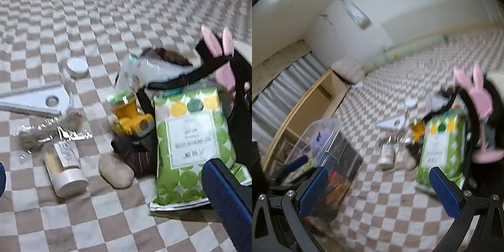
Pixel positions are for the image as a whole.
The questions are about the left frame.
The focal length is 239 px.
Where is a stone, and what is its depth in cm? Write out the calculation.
Location: (116, 169)
Endpoints: (106, 181), (123, 162)
Size in the image = √((123 − 106)² + (181 − 162)²) = 25 px
True size ≈ 4.0 cm
Distance = focal length × true size ÷ size in the image = 239 × 4.0 ÷ 25 = 38.2 cm
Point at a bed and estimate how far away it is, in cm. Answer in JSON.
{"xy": [66, 235], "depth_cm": 28.4}
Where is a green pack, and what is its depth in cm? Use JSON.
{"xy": [190, 154], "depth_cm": 30.7}
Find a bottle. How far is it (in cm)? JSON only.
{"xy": [66, 169], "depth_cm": 32.5}
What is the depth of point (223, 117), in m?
0.318
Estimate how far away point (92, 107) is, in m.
0.473
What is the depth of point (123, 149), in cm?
36.4
